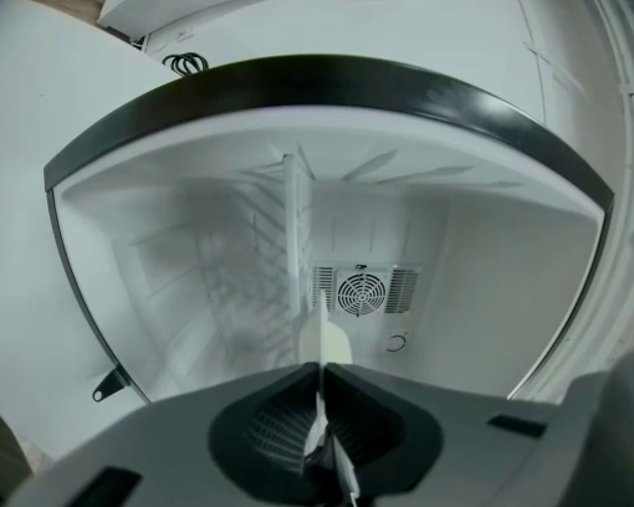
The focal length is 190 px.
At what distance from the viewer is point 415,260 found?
0.284 meters

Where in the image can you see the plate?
(323, 339)

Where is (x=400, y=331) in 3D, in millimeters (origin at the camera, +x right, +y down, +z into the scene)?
(166, 152, 331)

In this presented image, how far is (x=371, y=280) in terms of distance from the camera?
291 mm

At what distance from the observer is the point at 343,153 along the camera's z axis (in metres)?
0.085

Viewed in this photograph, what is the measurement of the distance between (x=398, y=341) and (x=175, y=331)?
385 millimetres

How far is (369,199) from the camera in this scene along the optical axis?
10.14 inches

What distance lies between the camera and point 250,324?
0.337 m

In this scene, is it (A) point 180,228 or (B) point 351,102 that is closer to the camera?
(B) point 351,102

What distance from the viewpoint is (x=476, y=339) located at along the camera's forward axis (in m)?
0.183

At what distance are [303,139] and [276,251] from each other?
0.231 metres

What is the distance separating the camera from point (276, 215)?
0.270 meters

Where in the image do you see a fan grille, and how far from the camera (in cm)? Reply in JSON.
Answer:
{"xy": [361, 292], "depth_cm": 29.6}

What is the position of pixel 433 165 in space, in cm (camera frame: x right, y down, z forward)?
(5.9, -4.6, 8.3)

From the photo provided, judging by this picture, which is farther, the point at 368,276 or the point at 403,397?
the point at 368,276

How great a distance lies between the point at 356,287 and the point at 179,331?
0.263 metres

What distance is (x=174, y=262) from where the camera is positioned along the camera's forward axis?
0.658ft

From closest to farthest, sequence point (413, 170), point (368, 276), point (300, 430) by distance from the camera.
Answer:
point (300, 430)
point (413, 170)
point (368, 276)

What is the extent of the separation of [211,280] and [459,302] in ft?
1.263
